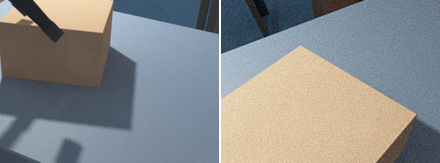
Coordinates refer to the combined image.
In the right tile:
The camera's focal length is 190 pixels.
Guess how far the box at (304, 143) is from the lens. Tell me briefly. Maybe 15 cm.
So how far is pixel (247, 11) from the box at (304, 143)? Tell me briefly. The distance is about 283 cm.
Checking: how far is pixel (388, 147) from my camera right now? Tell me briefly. Maybe 14 cm.
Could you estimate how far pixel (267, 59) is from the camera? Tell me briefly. I'd say 38 cm.
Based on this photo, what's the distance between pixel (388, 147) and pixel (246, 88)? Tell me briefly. approx 16 cm
